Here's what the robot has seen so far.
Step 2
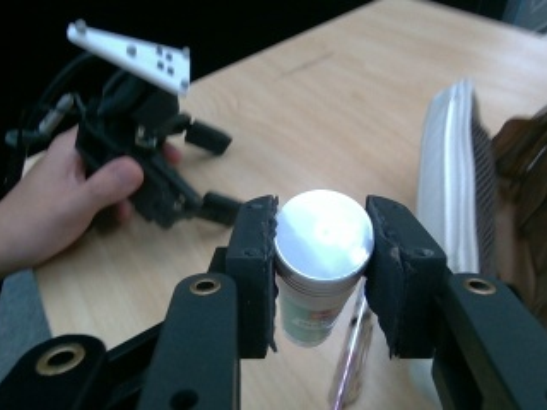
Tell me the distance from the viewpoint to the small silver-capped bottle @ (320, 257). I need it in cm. 8.8 centimetres.
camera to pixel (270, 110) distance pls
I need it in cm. 40.9 centimetres.
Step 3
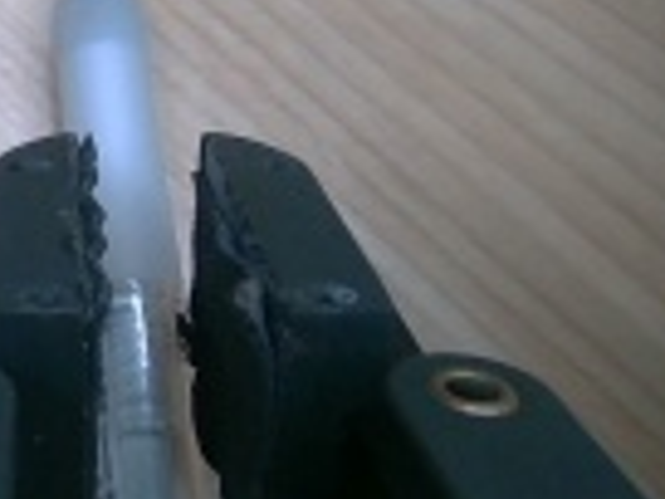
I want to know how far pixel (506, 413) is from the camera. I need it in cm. 7.4 centimetres.
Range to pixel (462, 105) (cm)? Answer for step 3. 14.3 centimetres.
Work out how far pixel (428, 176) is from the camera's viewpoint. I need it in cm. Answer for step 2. 18.5 centimetres.
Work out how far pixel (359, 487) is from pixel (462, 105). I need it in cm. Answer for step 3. 7.3 centimetres.
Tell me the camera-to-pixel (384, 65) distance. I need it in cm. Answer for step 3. 14.2 centimetres.
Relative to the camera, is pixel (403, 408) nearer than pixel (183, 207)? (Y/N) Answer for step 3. Y.
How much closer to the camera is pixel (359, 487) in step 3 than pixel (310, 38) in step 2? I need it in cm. 43.4 centimetres.
